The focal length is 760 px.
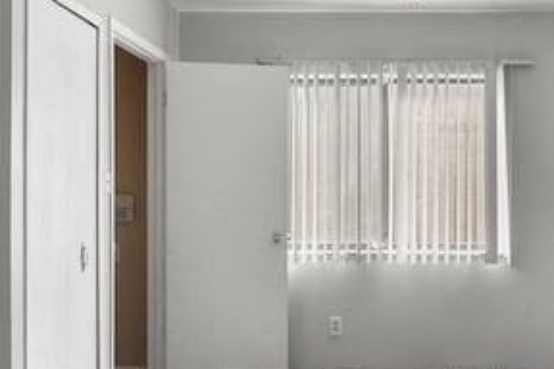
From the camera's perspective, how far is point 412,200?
4889mm

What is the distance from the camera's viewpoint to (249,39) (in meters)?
5.18

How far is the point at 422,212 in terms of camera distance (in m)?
4.88

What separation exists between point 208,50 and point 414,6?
1392 mm

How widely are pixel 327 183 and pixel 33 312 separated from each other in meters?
2.28

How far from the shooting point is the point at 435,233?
4.87m

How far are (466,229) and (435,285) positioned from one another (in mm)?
428

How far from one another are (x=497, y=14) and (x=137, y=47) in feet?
7.57

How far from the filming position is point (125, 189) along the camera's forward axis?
5.42 meters

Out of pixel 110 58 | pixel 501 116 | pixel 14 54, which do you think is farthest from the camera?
pixel 501 116

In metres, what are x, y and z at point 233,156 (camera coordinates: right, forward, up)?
(-0.26, 4.84, 0.17)

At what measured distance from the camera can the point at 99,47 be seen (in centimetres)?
385

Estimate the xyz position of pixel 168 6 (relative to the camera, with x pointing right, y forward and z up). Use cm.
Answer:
(-67, 506, 113)

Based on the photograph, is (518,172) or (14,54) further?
(518,172)

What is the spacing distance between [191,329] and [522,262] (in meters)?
2.17

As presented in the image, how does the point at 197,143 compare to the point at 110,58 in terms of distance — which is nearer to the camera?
the point at 110,58

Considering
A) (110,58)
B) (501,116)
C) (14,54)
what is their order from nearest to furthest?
(14,54) < (110,58) < (501,116)

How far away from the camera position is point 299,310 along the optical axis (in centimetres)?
506

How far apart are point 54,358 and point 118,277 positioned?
6.68 ft

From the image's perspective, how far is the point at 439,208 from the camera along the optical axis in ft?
16.0

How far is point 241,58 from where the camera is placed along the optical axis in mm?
5186

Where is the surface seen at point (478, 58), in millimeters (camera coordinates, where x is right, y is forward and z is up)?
(1328, 4948, 834)

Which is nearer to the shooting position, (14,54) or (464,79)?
(14,54)
